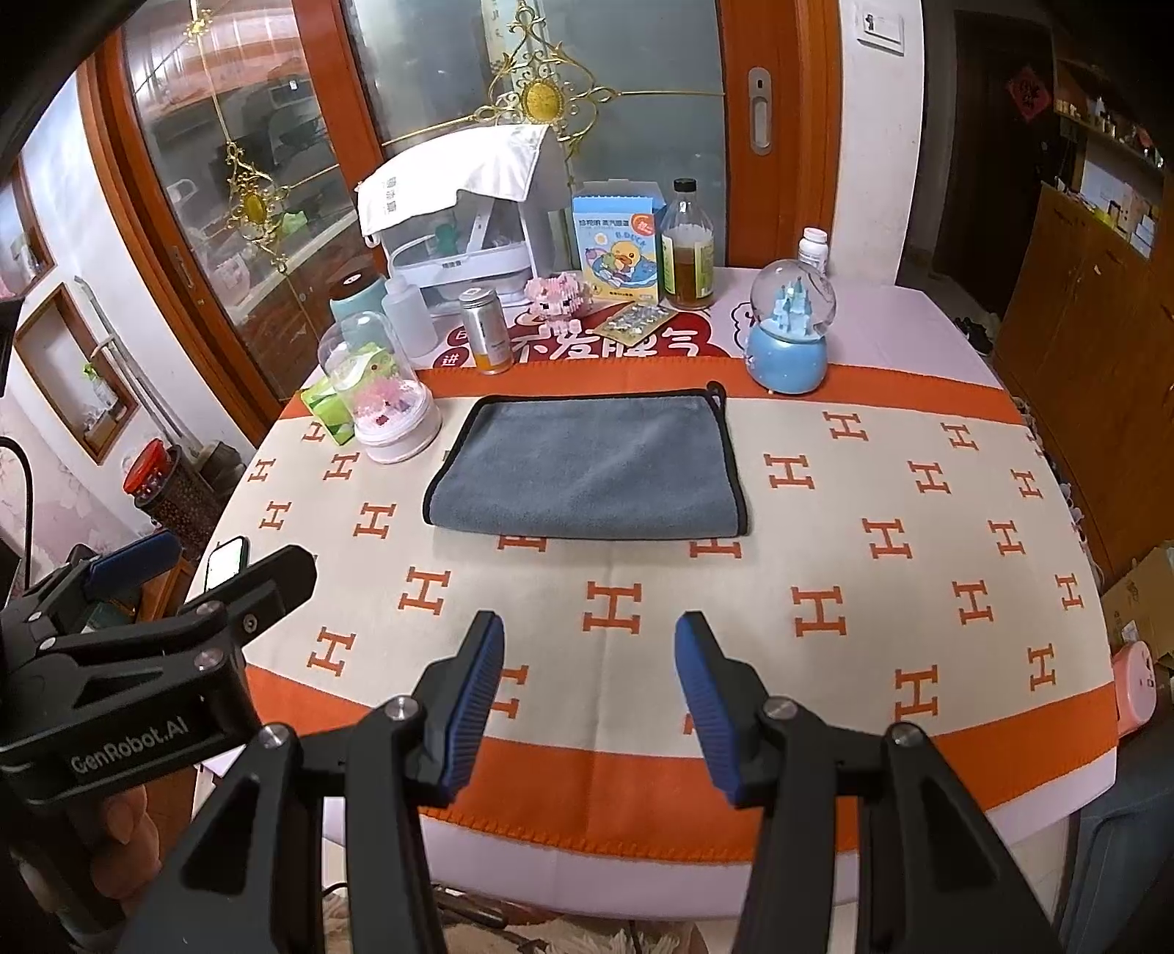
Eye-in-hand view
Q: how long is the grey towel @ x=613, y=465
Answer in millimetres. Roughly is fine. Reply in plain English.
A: About 300 millimeters.
